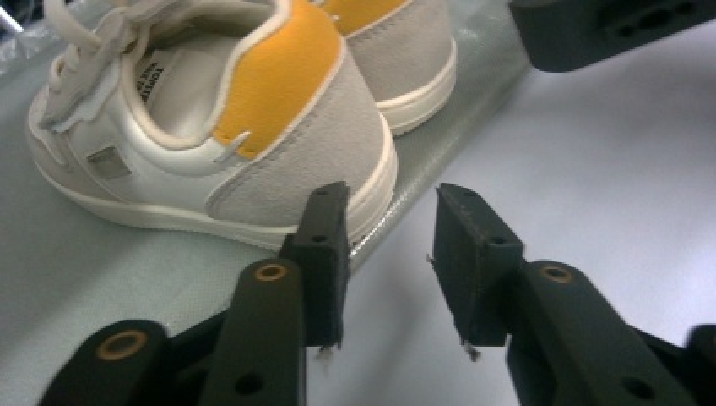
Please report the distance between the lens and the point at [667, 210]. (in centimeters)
~12.8cm
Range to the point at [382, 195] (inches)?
~4.6in
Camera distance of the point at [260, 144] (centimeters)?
~9.7cm
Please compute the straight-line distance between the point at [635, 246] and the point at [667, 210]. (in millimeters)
~19mm
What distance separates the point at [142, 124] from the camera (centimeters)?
~10.2cm
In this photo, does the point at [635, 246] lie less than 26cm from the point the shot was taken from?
Yes
